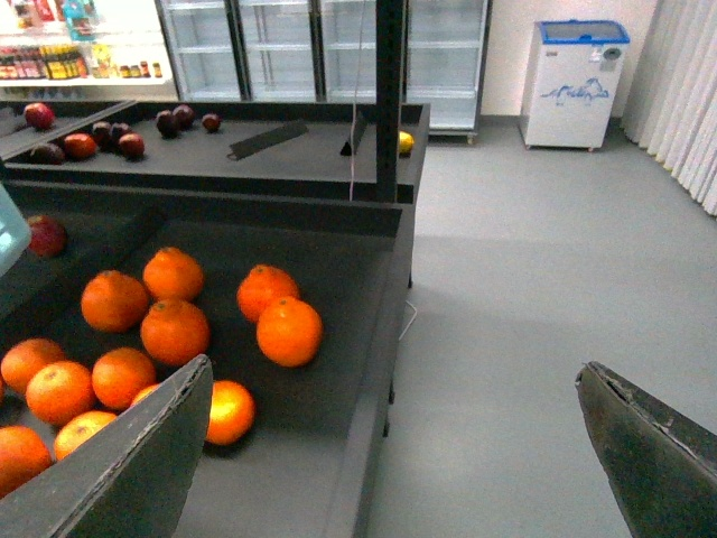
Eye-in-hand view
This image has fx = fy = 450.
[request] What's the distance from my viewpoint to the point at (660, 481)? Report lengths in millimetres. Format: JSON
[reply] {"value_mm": 76}
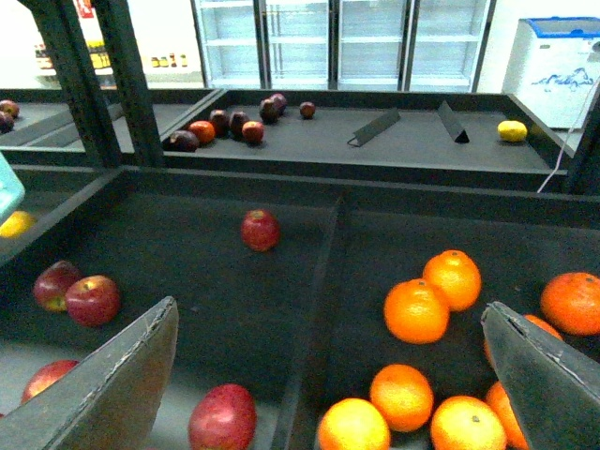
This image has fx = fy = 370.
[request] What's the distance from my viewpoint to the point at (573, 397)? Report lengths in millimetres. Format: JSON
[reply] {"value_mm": 71}
